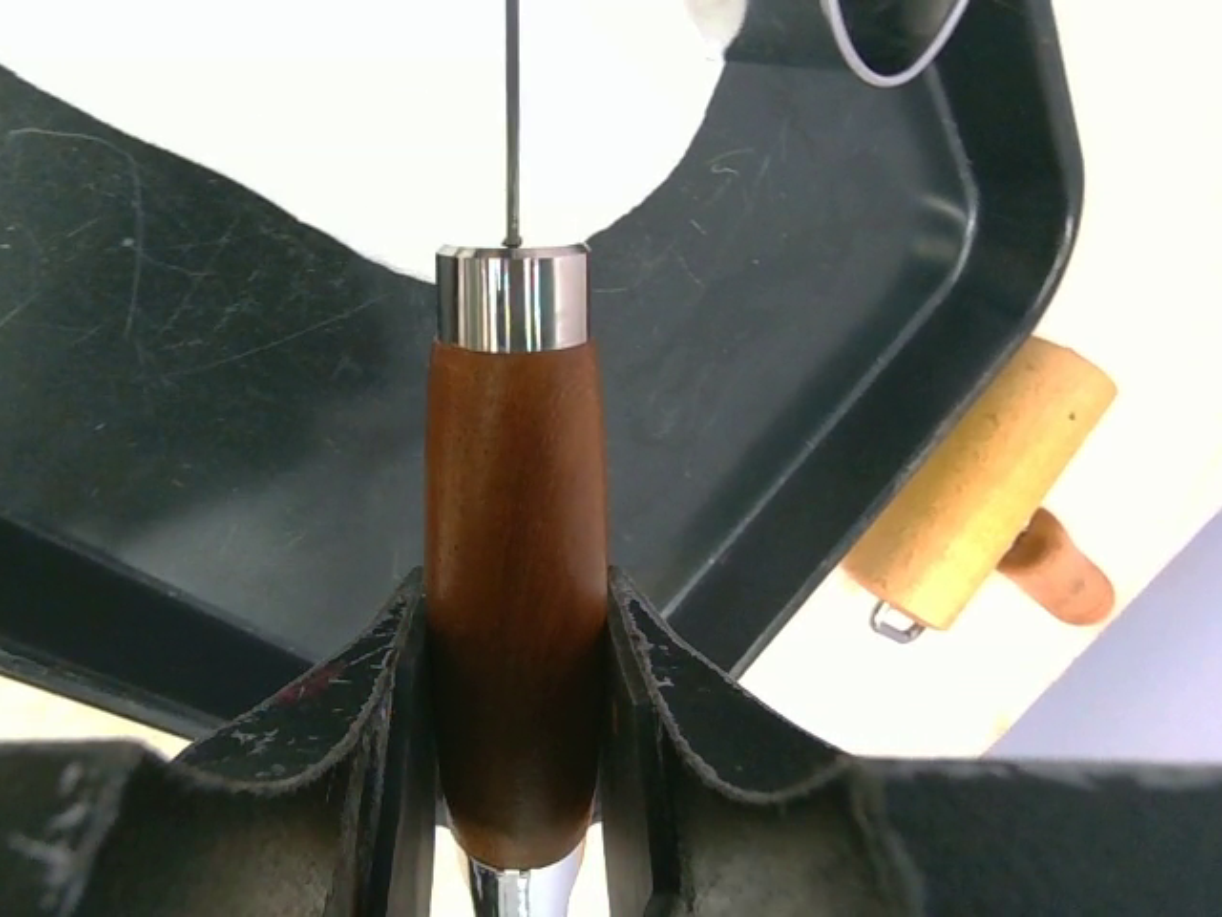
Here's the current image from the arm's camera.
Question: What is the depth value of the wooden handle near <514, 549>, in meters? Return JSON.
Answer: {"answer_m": 0.109}

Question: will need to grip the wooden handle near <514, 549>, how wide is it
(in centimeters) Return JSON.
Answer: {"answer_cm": 2.5}

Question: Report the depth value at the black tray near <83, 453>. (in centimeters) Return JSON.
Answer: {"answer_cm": 14.8}

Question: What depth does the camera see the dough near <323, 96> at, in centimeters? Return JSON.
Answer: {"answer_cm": 13.6}

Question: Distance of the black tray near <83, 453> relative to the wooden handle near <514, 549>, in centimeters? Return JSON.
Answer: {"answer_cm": 9.0}

